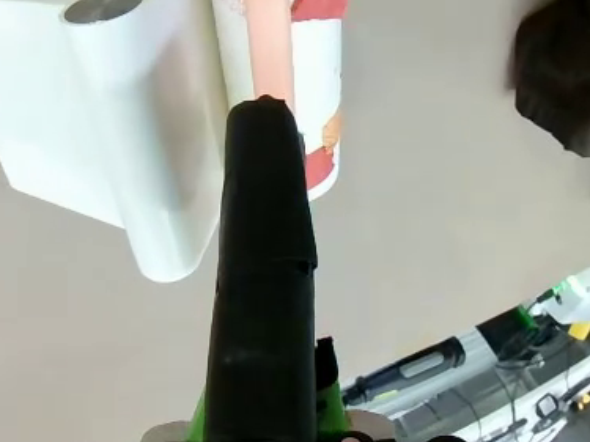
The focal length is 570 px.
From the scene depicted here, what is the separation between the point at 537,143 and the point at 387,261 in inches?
5.72

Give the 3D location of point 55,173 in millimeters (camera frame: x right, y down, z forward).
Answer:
(-100, -20, 225)

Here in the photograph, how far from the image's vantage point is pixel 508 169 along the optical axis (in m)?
0.409

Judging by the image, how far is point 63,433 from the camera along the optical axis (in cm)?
41.7

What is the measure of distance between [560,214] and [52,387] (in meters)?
0.454

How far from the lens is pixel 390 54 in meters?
0.296

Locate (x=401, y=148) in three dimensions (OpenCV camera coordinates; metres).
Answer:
(0.067, -0.044, 0.348)

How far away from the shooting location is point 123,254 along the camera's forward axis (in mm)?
315

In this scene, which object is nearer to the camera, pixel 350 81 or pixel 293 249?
pixel 293 249

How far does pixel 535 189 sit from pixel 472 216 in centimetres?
6.7

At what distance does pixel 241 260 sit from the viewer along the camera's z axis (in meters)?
0.112

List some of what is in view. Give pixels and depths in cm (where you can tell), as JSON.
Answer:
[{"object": "roll", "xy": [301, 68], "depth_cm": 18.5}, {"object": "stand", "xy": [79, 114]}]

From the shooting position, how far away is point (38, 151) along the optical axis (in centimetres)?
22.0

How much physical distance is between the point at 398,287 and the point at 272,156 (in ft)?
1.130

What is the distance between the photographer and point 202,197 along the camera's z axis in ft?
0.670

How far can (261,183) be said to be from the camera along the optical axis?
4.85 inches

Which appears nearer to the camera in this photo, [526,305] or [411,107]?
[411,107]

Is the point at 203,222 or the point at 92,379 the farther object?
the point at 92,379
